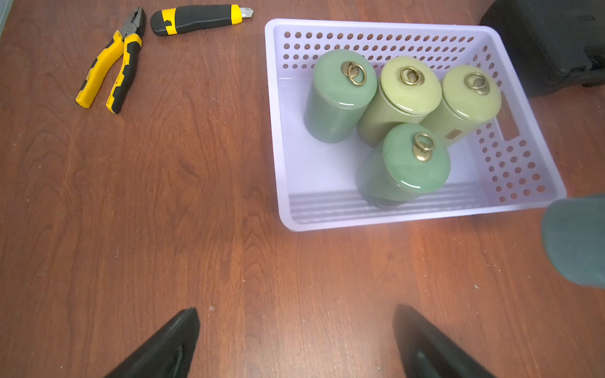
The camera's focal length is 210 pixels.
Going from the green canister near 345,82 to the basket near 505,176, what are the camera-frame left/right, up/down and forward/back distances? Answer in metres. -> right by 0.24 m, down by 0.10 m, forward by 0.06 m
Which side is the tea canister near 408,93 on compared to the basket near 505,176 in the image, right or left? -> left
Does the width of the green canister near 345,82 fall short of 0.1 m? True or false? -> true
